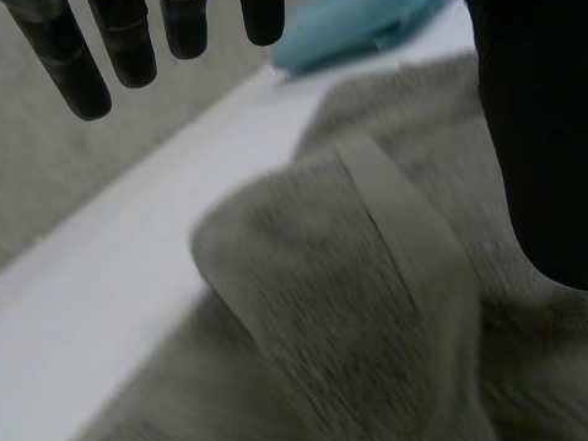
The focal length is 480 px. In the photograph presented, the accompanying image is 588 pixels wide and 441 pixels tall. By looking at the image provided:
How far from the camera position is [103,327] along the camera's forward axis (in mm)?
298

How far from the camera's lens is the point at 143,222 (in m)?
0.436

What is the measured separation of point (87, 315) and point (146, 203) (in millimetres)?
181

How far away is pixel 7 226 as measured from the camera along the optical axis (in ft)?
1.928

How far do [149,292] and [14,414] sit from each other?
101 millimetres

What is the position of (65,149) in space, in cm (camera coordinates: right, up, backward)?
(-30.5, 9.5, -63.4)

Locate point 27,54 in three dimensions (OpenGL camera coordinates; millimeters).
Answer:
(-338, 211, -600)

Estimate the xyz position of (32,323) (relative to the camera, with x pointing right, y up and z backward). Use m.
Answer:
(-0.203, -0.080, -0.365)

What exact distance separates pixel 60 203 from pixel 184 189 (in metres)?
0.270

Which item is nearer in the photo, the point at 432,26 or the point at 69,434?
the point at 69,434

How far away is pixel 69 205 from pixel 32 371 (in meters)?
0.385

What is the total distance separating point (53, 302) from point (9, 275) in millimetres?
205

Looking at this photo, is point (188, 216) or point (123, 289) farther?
point (188, 216)

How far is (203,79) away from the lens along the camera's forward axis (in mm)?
775

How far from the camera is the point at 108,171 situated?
0.672 metres

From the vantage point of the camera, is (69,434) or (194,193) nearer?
(69,434)

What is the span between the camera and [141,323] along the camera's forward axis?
0.914 ft

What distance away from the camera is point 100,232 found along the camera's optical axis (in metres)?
0.487

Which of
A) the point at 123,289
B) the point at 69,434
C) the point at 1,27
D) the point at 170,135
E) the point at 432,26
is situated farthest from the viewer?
the point at 170,135

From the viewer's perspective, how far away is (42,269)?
48.5 cm

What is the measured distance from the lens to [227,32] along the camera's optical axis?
0.805m

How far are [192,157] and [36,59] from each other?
261 mm

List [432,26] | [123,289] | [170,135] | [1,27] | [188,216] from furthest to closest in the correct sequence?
1. [170,135]
2. [1,27]
3. [432,26]
4. [188,216]
5. [123,289]
